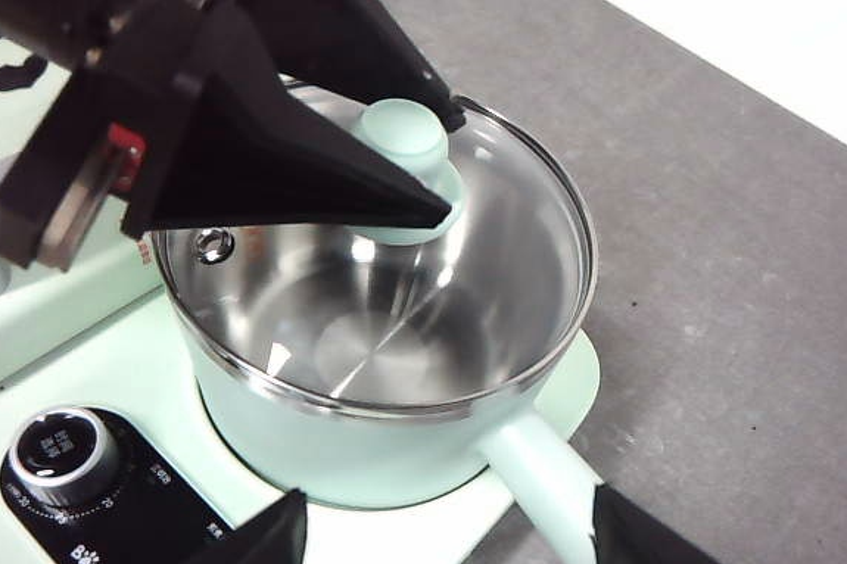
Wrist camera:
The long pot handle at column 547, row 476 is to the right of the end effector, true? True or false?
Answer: true
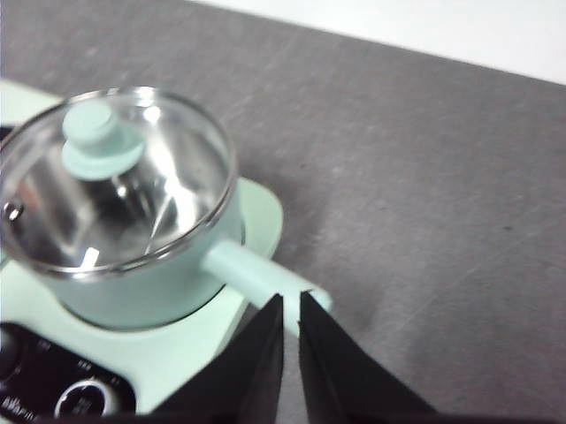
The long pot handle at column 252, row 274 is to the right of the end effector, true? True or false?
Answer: false
